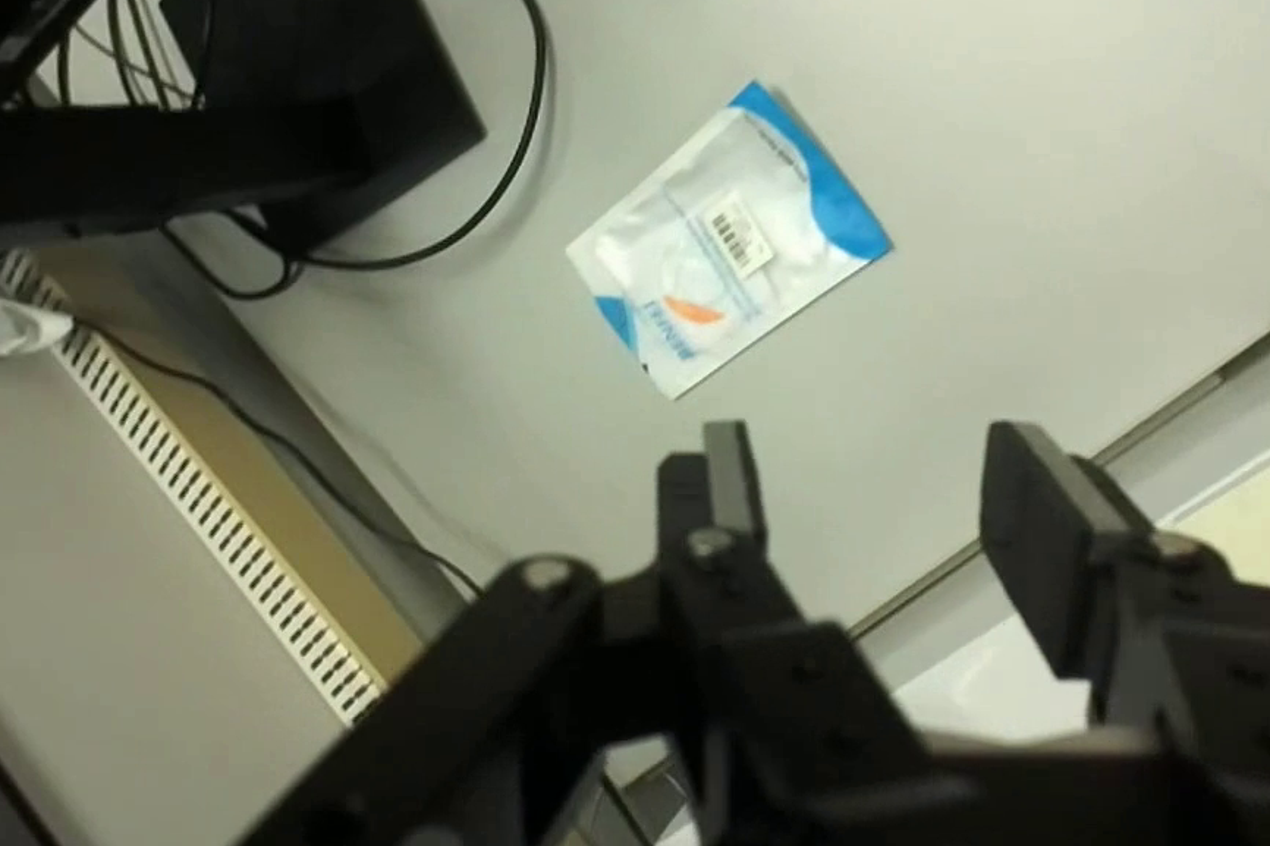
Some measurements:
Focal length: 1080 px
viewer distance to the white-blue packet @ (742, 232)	72 centimetres
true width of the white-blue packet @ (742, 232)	14 centimetres
